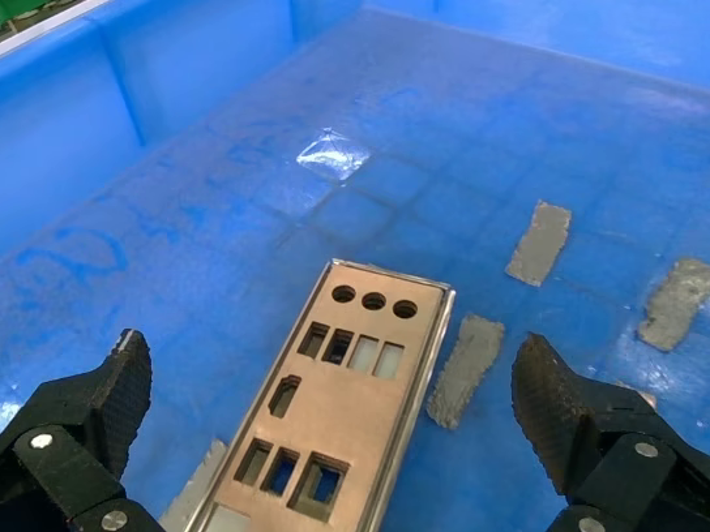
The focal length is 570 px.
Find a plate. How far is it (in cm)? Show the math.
Position in the image: (336, 391)
Opposite edges: (251, 408), (401, 460)
Apparent size = √((401 - 251)² + (460 - 408)²) = 159 px
Physical size ≈ 5.2 cm
Depth = focal length × physical size / apparent size = 570 × 5.2 / 159 = 18.6 cm
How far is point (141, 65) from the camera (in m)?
0.287
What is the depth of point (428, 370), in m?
0.192
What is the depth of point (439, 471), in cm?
18.7
